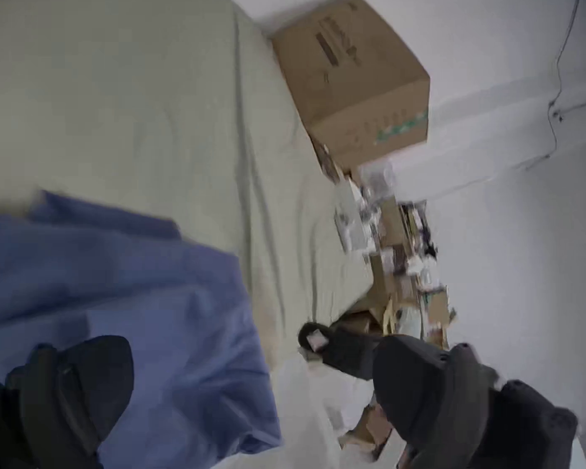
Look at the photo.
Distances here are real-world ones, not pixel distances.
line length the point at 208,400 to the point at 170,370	56 mm.
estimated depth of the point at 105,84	156 mm.
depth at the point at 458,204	2702 mm.
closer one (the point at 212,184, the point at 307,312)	The point at 212,184.
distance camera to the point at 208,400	181 mm.
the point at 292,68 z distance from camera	832 mm.
